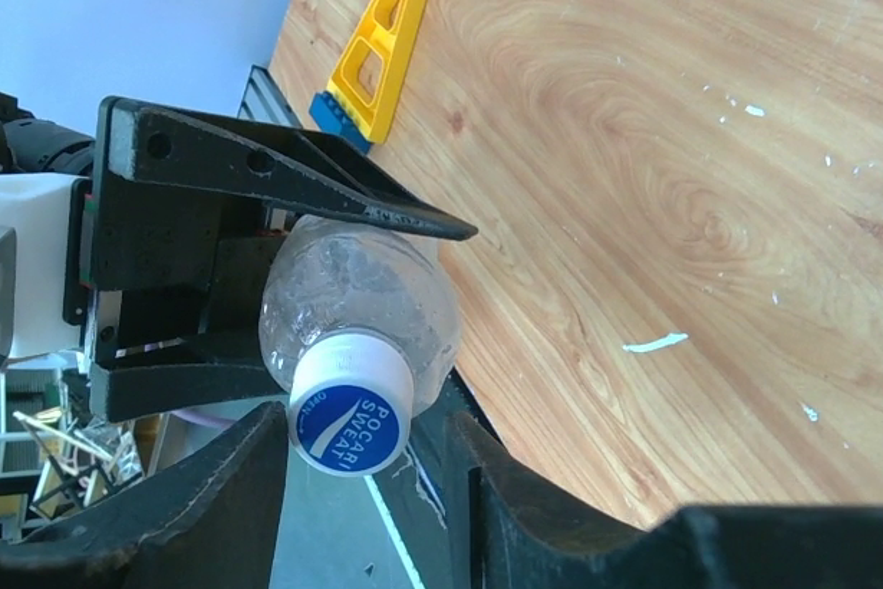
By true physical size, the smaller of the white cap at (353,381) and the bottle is the white cap.
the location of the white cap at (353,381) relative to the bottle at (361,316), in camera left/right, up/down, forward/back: 0.0in to the left, 0.6in down and 1.5in back
